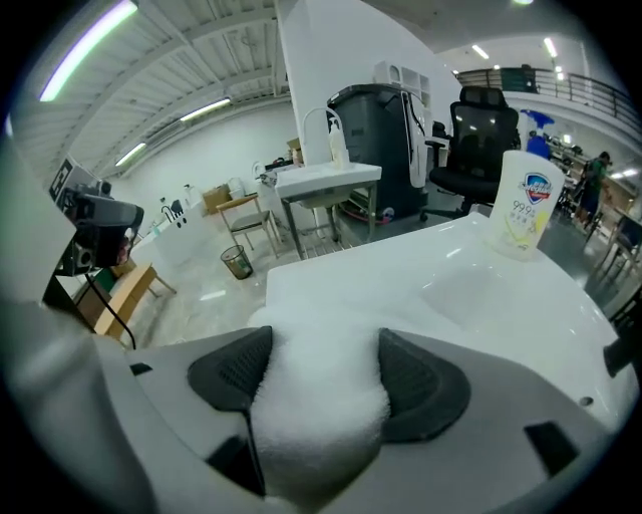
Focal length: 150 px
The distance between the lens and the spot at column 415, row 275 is 15.3 cm.
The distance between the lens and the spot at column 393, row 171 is 98.3 cm.
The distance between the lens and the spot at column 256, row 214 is 152.5 cm.
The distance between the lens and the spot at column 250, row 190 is 424.6 cm.
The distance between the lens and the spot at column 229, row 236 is 230.5 cm.
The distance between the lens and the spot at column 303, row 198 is 62.1 cm.
